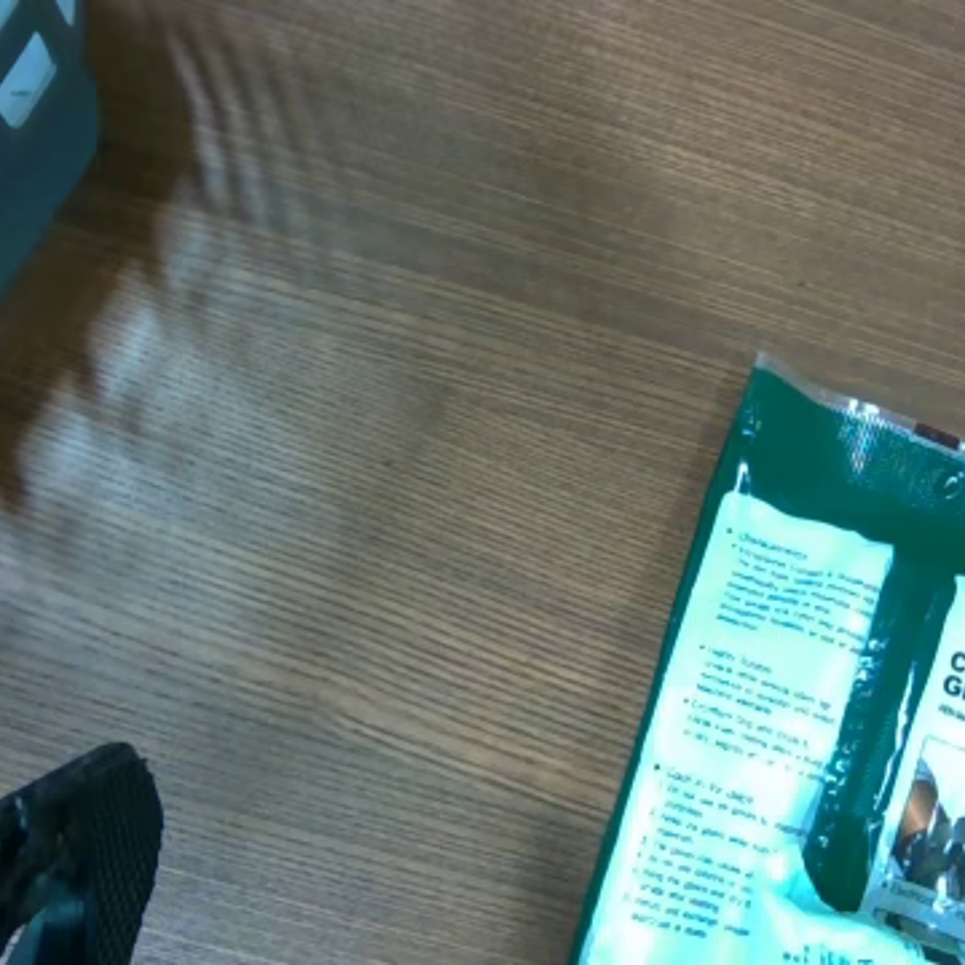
approach-axis distance from the gripper tips to the green glove pack	12.4 centimeters
the green glove pack lateral offset from the fingertips	right 7.9 centimeters
